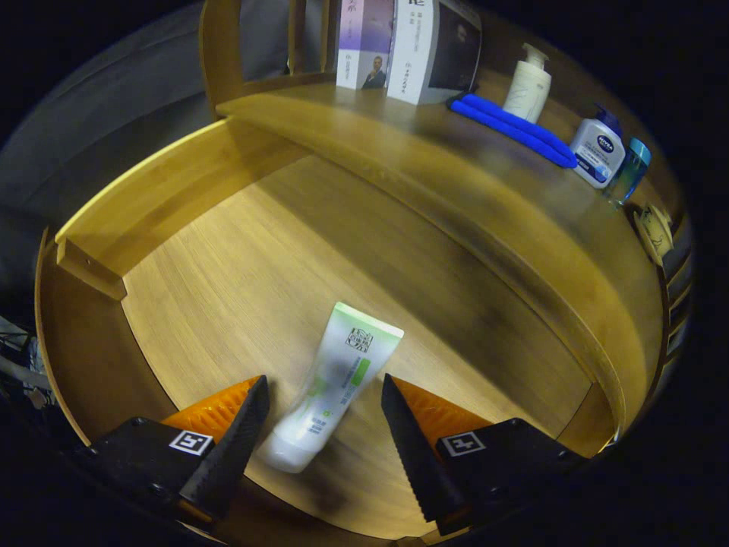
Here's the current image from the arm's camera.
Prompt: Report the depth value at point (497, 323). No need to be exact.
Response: approx. 8 inches

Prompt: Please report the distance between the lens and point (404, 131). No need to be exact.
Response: approx. 5 inches

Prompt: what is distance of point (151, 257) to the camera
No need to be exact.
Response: approx. 7 inches

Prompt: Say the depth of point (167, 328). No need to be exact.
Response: approx. 6 inches

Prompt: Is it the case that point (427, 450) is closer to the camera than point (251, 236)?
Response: yes

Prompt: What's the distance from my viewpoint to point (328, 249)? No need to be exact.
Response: approx. 8 inches

